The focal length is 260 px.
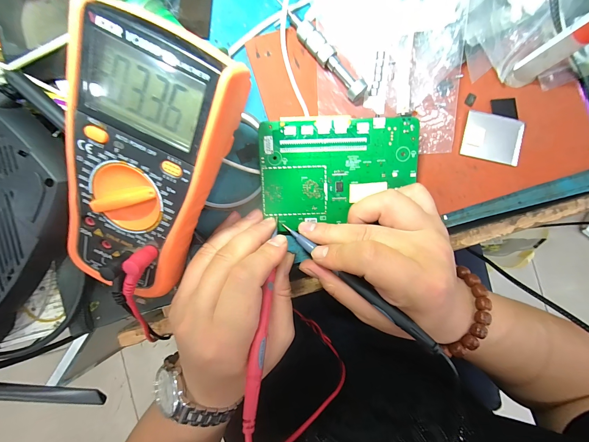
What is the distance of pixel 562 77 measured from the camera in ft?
0.79

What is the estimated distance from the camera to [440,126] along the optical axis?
0.753 feet

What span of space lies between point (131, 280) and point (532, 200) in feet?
1.12

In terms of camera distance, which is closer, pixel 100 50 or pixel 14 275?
pixel 100 50

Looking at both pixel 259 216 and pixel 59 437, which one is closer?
pixel 259 216

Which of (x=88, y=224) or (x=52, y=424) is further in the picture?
(x=52, y=424)

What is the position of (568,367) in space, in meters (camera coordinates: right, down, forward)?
(0.246, 0.132, 0.234)

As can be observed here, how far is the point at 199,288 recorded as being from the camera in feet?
0.56

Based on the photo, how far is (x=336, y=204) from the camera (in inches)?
8.65

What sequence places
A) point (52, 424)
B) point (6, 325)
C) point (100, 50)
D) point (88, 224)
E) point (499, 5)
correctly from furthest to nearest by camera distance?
point (52, 424), point (499, 5), point (6, 325), point (88, 224), point (100, 50)

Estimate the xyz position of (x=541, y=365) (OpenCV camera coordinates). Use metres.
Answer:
(0.227, 0.133, 0.239)

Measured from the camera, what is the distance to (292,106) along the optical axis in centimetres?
22.5

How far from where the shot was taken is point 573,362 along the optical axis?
23.3 centimetres

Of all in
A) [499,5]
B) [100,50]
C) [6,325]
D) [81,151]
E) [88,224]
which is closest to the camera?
[100,50]

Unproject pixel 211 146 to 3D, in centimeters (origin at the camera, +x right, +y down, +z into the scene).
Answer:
(-4.7, -4.2, 14.6)

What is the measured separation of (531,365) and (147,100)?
37.1cm

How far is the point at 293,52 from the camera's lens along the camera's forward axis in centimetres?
22.8

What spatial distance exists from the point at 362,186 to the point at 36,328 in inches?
12.18

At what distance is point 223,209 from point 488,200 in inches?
9.39

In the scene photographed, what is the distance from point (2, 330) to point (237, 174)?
0.723ft

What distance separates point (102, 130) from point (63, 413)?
1.67 metres

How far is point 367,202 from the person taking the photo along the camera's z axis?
7.55 inches

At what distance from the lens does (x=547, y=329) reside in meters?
0.24
